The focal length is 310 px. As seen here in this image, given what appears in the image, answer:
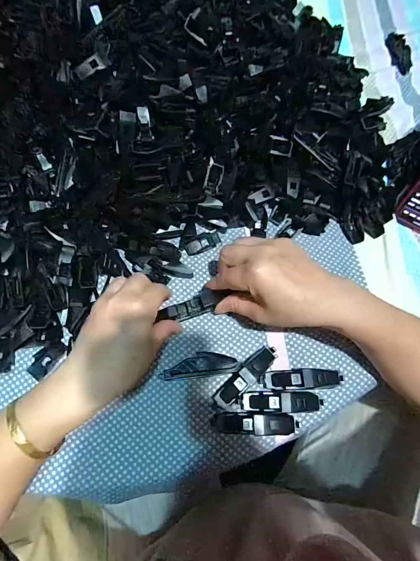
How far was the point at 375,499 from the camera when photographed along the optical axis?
37.1 cm

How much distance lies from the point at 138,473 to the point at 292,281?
8.62 inches

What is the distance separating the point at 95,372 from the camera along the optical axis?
0.231 m

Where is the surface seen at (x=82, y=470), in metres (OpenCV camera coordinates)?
(-0.116, 0.172, 0.271)

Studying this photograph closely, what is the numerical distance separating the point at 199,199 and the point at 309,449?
0.370m

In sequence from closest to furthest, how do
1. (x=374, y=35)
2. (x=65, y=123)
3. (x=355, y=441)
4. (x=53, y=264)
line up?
(x=53, y=264) → (x=65, y=123) → (x=355, y=441) → (x=374, y=35)

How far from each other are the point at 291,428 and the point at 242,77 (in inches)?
15.40

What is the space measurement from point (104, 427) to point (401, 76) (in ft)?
2.028

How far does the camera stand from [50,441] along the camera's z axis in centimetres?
22.8

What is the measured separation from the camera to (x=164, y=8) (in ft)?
1.410

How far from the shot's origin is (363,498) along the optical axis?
37.7cm

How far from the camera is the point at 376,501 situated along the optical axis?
0.369 metres

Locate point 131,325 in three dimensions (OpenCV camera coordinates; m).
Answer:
(-0.063, 0.037, 0.247)

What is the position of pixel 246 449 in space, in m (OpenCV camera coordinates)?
(0.034, 0.158, 0.284)

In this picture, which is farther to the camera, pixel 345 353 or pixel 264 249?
pixel 345 353

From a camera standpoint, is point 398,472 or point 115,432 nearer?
point 115,432

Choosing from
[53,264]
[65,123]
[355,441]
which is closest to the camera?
[53,264]

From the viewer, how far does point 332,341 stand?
0.329 meters

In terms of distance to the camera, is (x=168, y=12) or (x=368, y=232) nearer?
(x=368, y=232)

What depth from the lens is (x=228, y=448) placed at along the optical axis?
0.283 metres

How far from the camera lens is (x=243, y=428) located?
0.288 m

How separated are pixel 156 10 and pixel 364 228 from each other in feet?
1.280

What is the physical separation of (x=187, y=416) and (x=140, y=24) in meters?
0.467
